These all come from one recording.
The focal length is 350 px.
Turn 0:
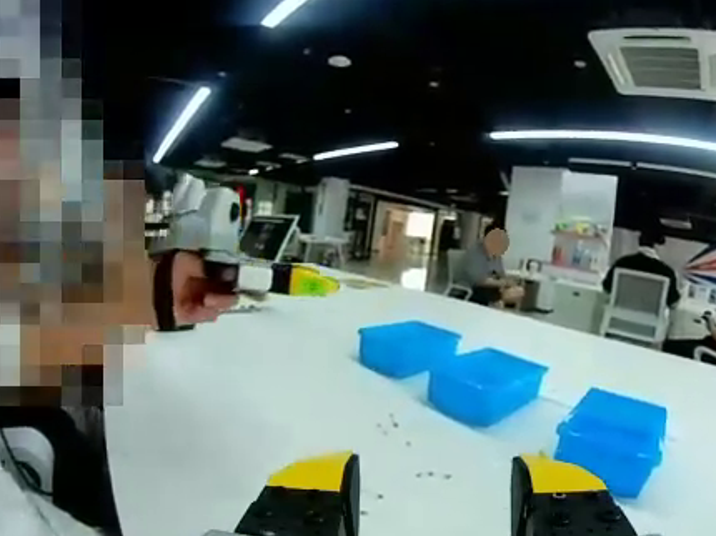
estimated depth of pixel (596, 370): 0.61 metres
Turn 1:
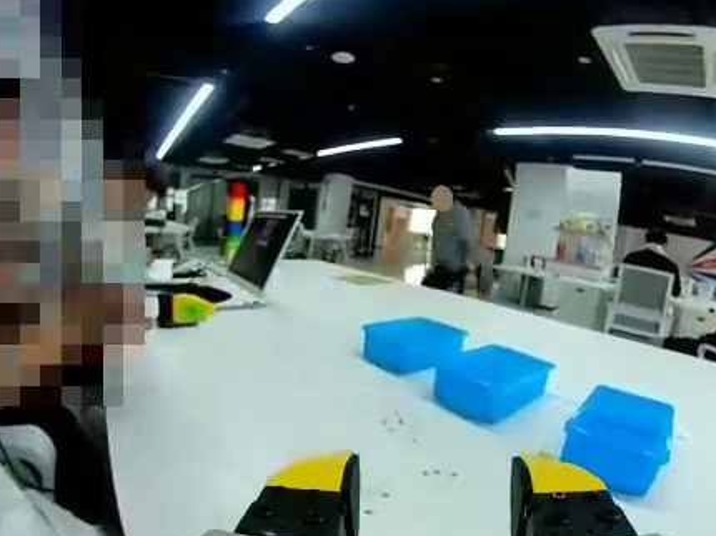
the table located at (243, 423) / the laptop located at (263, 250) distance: 0.67 metres
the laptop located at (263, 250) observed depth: 0.98 metres
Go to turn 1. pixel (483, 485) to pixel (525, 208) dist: 4.92 metres
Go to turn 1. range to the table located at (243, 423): 0.36 metres
